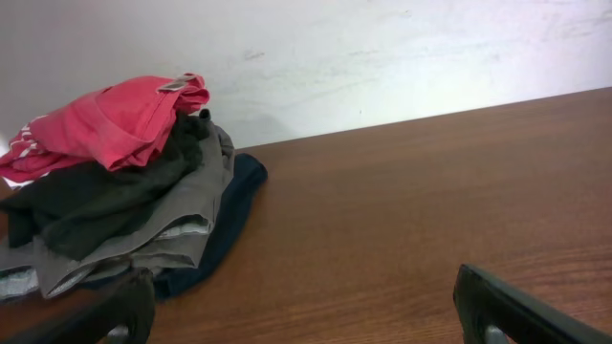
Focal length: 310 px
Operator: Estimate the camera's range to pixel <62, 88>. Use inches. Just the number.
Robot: 21.5
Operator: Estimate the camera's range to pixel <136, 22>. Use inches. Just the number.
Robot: 19.9
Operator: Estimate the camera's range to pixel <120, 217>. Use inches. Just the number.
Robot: 11.9
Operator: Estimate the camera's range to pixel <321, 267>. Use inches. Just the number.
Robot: 12.8
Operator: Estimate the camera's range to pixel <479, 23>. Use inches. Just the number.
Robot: 21.6
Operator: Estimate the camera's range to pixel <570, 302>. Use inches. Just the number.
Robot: 10.0
